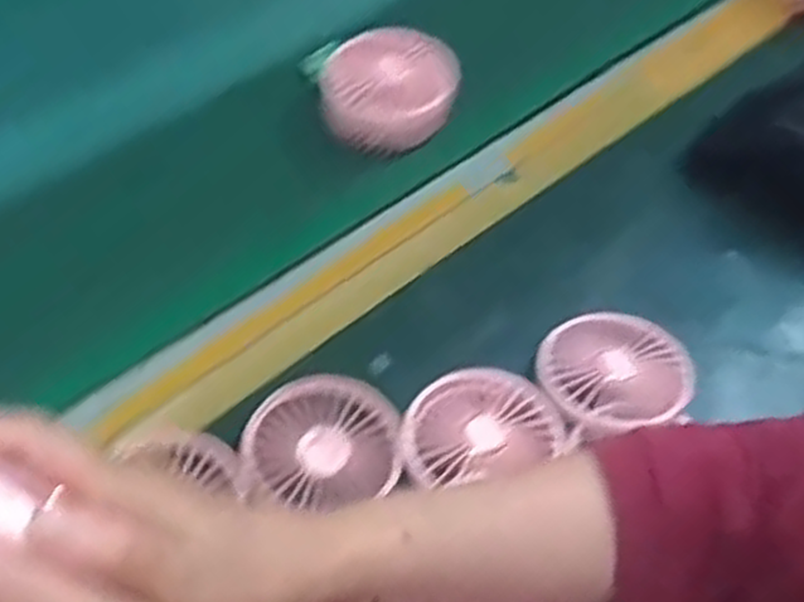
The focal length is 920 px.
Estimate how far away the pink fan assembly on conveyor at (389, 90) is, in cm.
65.0
